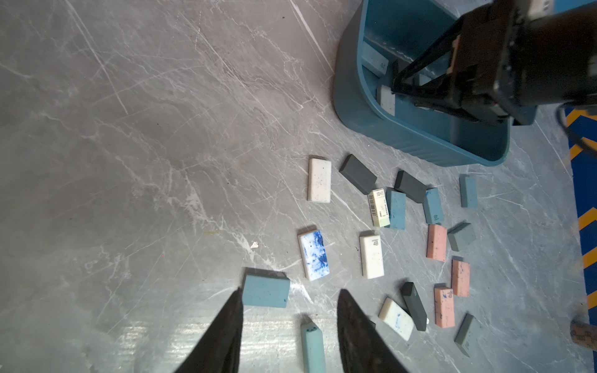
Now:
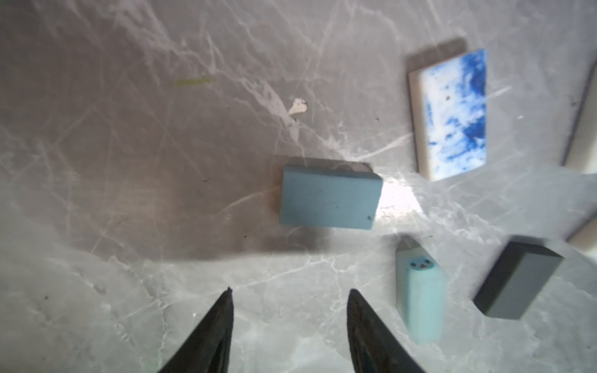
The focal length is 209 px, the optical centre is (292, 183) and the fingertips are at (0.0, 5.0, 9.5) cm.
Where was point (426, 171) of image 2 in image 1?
[307, 276]
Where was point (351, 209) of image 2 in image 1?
[276, 295]
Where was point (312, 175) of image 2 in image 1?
[259, 277]
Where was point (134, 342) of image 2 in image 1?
out of view
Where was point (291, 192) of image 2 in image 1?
[248, 285]
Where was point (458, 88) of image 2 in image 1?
[313, 242]
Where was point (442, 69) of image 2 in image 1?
[307, 235]
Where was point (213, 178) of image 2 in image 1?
[208, 278]
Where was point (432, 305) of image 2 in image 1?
[319, 355]
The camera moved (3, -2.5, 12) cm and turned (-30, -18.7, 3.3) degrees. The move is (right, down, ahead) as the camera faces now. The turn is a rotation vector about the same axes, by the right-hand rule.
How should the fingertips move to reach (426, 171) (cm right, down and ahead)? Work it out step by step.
In image 1: (307, 276)
Lens distortion: small
With the camera's turn undone = (307, 276) rotated by (30, 18.7, -3.3) degrees = (379, 160)
Parallax in x = 379 - 426 = -47 px
Pixels from centre = 379 - 292 = 87 px
Depth = (focal length * move right - pixels from centre * move ahead) / parallax = (209 * 3 - 87 * 12) / (-47) = (627 - 1044) / (-47) = -417 / (-47) = 8.9 cm
Right of the camera = (x - centre x) * depth / focal length = (426 - 292) * 8.9 / 209 = 5.7 cm
Down from the camera = (y - centre y) * depth / focal length = (171 - 183) * 8.9 / 209 = -0.5 cm
From the fingertips = (right, down, depth) - fingertips = (5.7, -0.5, 8.9) - (0.0, 5.0, 9.5) = (5.7, -5.5, -0.6) cm
Between the fingers? no
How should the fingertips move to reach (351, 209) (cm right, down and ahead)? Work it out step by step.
In image 1: (276, 295)
Lens distortion: small, but non-square pixels can throw off triangulation
Depth ~ 9.6 cm
Right of the camera = (x - centre x) * depth / focal length = (351 - 292) * 9.6 / 209 = 2.7 cm
Down from the camera = (y - centre y) * depth / focal length = (209 - 183) * 9.6 / 209 = 1.2 cm
From the fingertips = (right, down, depth) - fingertips = (2.7, 1.2, 9.6) - (0.0, 5.0, 9.5) = (2.7, -3.8, 0.1) cm
Between the fingers? no
